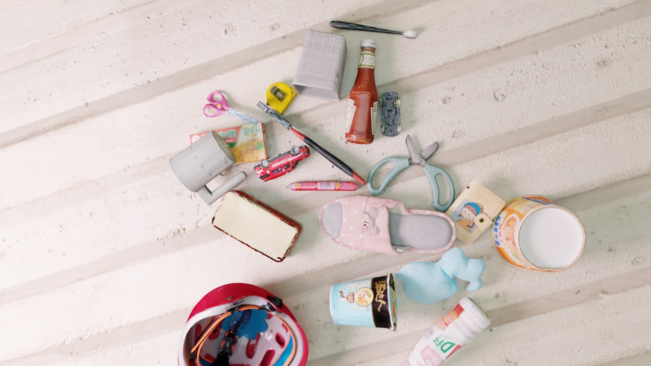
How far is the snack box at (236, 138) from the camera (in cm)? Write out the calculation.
Opposite edges: (190, 142), (264, 131)
Real size parallel to the image plane ≈ 15.8 cm
Apparent size = √((264 - 190)² + (142 - 131)²) = 75 px
Focal length ≈ 470 px
Depth = focal length · real size / apparent size = 470 · 15.8 / 75 = 99.0 cm
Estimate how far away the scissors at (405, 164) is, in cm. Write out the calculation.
Opposite edges: (368, 173), (455, 194)
Real size parallel to the image plane ≈ 17.9 cm
Apparent size = √((455 - 368)² + (194 - 173)²) = 89 px
Depth = focal length · real size / apparent size = 470 · 17.9 / 89 = 94.5 cm
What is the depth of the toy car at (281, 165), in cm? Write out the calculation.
Opposite edges: (256, 175), (309, 151)
Real size parallel to the image plane ≈ 11.8 cm
Apparent size = √((309 - 256)² + (175 - 151)²) = 58 px
Depth = focal length · real size / apparent size = 470 · 11.8 / 58 = 95.6 cm
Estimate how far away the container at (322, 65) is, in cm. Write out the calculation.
Opposite edges: (326, 32), (315, 98)
Real size parallel to the image plane ≈ 13.2 cm
Apparent size = √((326 - 315)² + (98 - 32)²) = 67 px
Depth = focal length · real size / apparent size = 470 · 13.2 / 67 = 92.6 cm
